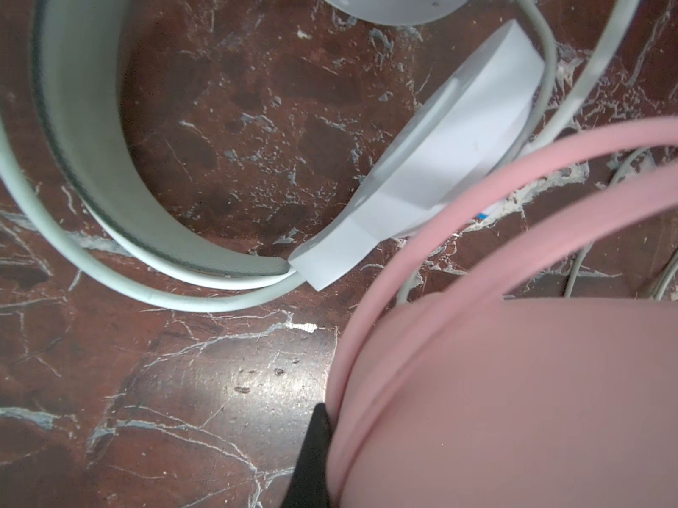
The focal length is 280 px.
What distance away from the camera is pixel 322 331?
19.3 cm

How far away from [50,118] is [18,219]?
0.248 ft

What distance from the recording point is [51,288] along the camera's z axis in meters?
0.158

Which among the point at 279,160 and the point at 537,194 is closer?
the point at 279,160

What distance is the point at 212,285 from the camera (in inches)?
6.39

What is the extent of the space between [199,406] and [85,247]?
0.111 metres

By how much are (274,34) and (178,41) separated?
52mm

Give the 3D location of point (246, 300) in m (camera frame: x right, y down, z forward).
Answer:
(-0.044, 0.020, 0.134)

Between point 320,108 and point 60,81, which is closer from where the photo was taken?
point 60,81

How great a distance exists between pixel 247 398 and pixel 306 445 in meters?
0.133

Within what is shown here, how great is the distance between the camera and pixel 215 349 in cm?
18.0

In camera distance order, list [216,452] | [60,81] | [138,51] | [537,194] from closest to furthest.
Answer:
[60,81], [138,51], [216,452], [537,194]

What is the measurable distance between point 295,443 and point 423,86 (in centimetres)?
24.1

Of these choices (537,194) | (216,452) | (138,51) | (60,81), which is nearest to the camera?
(60,81)

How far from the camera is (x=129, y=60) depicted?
151 millimetres

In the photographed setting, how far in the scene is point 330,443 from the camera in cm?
7.2

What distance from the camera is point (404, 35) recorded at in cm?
17.8

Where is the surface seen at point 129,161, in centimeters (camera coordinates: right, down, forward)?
(-11.1, -4.6, 14.9)

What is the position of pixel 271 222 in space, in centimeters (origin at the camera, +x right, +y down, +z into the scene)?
(-4.2, -1.8, 17.6)

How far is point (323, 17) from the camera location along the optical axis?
167 mm

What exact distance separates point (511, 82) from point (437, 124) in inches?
1.00

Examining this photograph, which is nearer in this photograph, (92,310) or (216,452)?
(92,310)

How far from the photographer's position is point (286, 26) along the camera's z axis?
16.4cm
